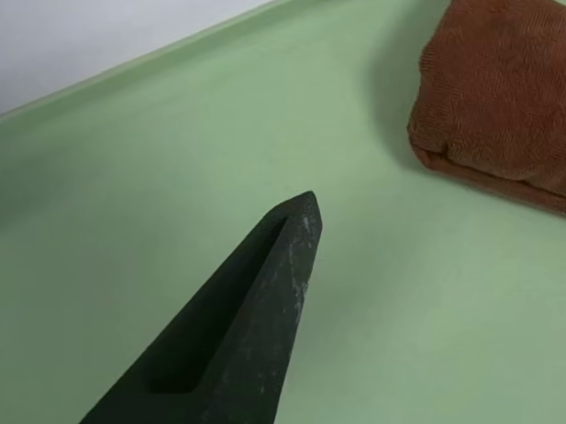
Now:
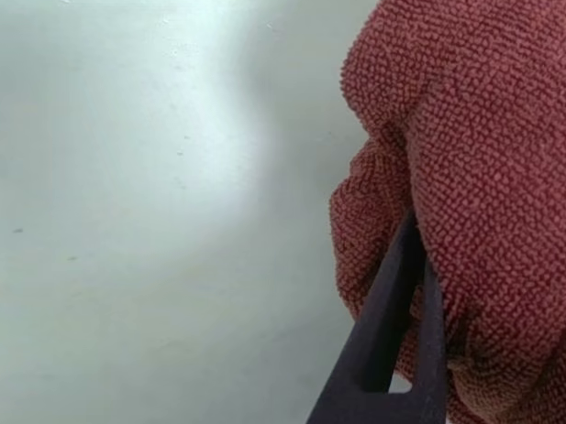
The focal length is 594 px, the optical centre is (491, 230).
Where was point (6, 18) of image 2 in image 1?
[244, 65]
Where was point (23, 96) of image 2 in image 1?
[264, 106]
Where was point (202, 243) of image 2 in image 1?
[377, 167]
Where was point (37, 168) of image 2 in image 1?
[281, 144]
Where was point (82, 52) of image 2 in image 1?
[286, 74]
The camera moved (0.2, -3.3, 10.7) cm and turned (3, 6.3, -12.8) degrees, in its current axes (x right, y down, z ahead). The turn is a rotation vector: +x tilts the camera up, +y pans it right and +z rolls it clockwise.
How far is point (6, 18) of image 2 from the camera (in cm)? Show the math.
Match in image 1: (244, 65)
Lens distortion: too large to triangulate
Depth by eye ≈ 15.1 cm
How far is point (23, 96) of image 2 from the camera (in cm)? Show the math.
Match in image 1: (264, 106)
Lens distortion: too large to triangulate
Depth by eye ≈ 15.0 cm
